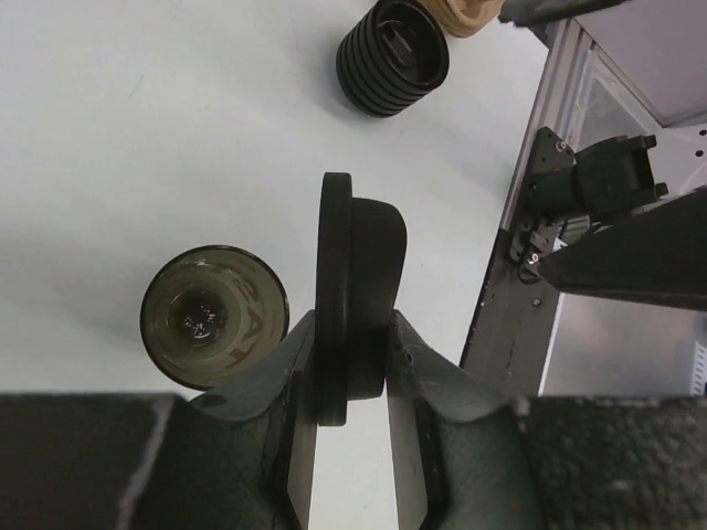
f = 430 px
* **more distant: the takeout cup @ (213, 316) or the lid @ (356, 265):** the takeout cup
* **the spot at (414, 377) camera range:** 3.4 inches
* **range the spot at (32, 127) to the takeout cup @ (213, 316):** 7.3 inches
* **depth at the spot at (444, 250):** 18.7 inches
